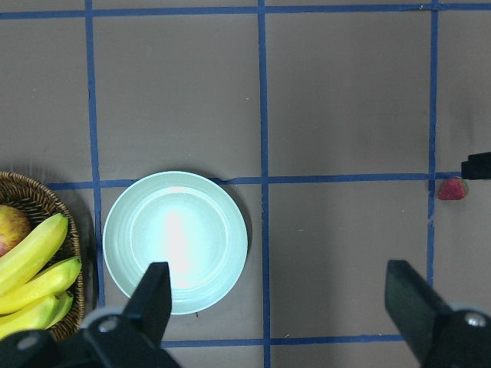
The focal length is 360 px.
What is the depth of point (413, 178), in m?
0.512
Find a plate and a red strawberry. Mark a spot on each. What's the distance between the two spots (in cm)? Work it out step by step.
Plate: at (174, 218), depth ~ 50.8 cm
Red strawberry: at (454, 188), depth ~ 48.7 cm
Offset in the image plane ~ 38.8 cm
Depth offset = 50.8 - 48.7 = 2.1 cm
Total distance = sqrt(offset in the image plane**2 + depth offset**2) = sqrt(38.8**2 + 2.1**2) = 38.9 cm
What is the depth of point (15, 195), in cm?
49.5
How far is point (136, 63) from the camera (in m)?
0.497
